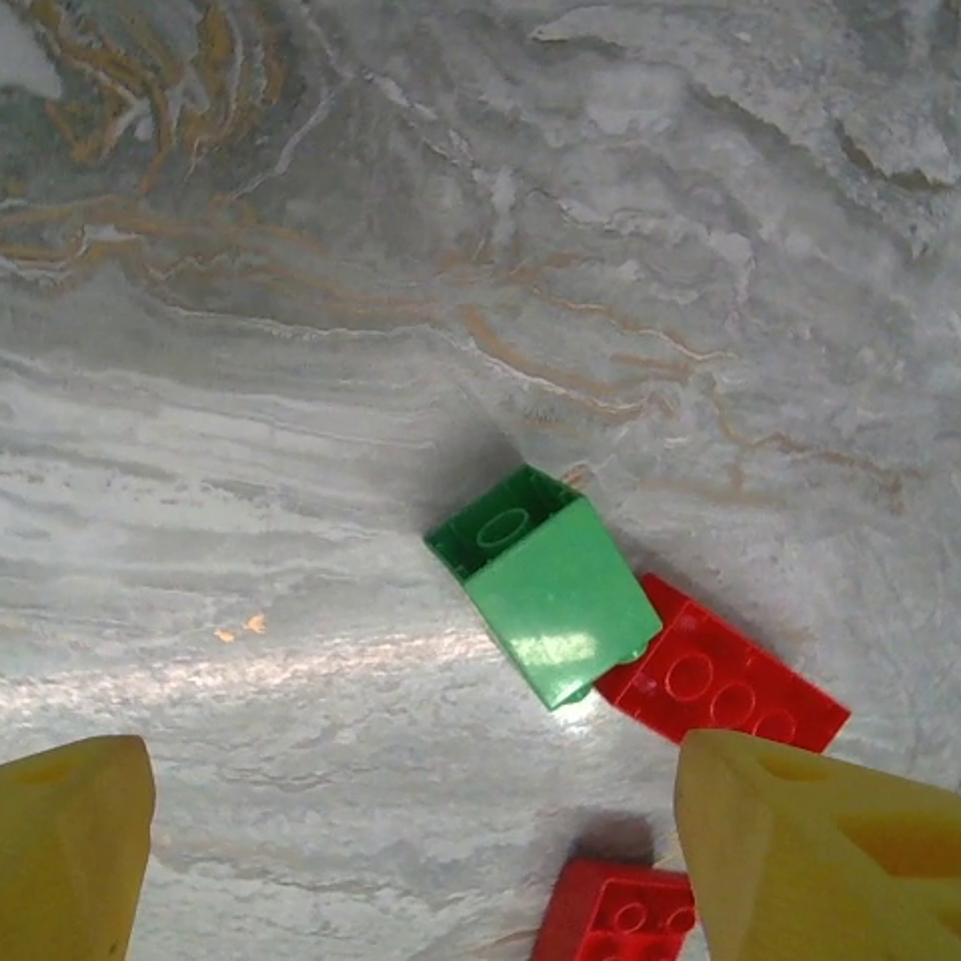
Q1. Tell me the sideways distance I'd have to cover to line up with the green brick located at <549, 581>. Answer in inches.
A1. right 1.1 inches

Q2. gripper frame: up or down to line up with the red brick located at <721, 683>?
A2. down

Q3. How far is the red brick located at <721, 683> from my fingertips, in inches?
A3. 5.0 inches

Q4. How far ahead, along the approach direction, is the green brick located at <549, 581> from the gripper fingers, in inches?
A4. 2.8 inches

